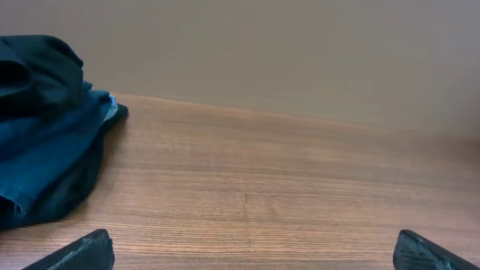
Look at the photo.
[request] How much distance separates the camera from the blue garment located at 17,170, in centimetres?
[reply] 26.4cm
[request] How much distance separates the camera from the cloth located at 25,67, in centimetres?
[reply] 26.5cm
[request] does the tool need to go right to center on the cloth located at 25,67
Answer yes or no.
[reply] No
[request] hmm, the blue garment located at 17,170... left of my hand or right?
[reply] Left
[request] Up or down in my own frame, to aim at the cloth located at 25,67?
[reply] Up
